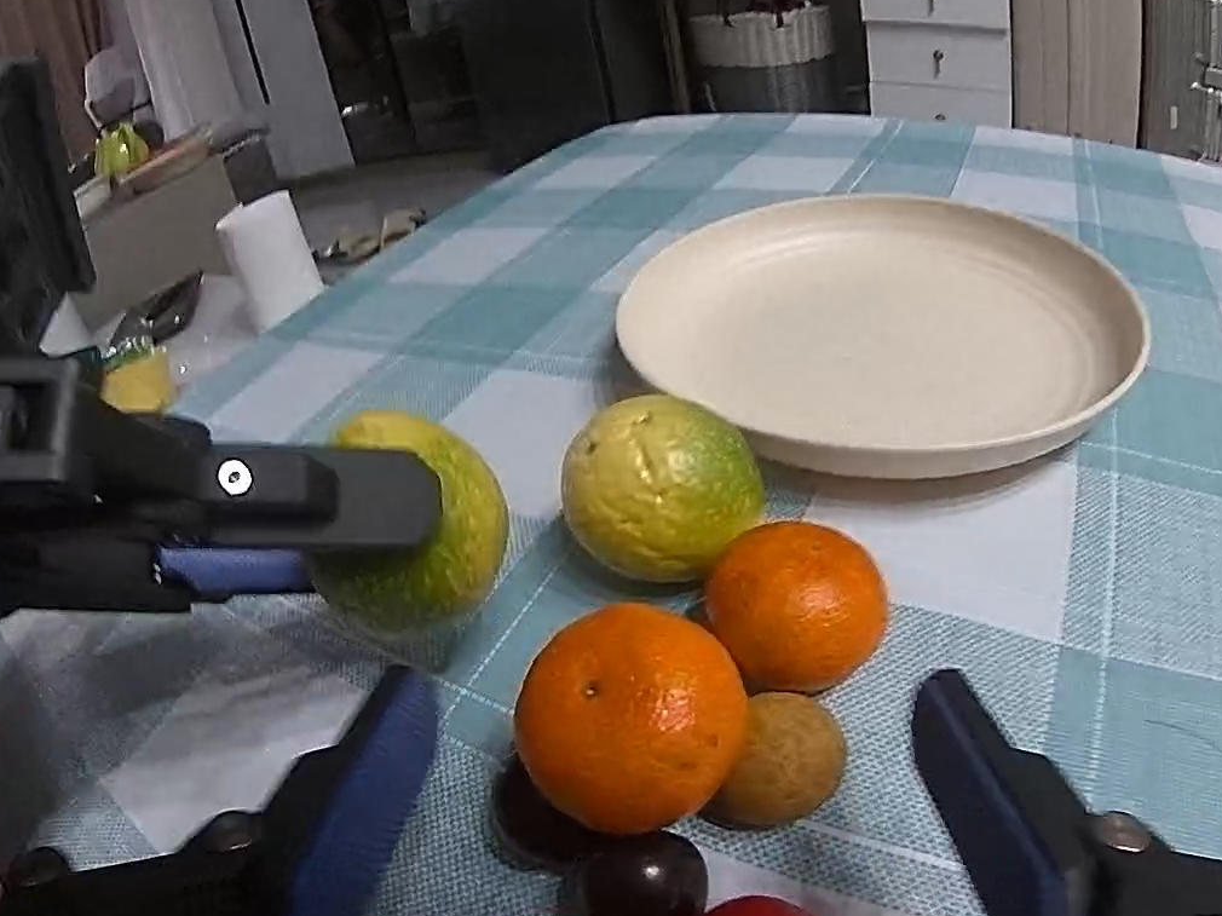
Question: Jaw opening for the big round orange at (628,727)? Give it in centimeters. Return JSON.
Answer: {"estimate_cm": 4.0}

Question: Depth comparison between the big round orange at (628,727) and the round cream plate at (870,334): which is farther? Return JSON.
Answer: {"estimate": "round cream plate"}

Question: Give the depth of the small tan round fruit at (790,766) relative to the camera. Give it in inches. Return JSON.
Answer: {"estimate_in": 5.2}

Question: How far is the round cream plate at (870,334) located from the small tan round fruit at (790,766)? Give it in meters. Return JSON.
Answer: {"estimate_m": 0.192}

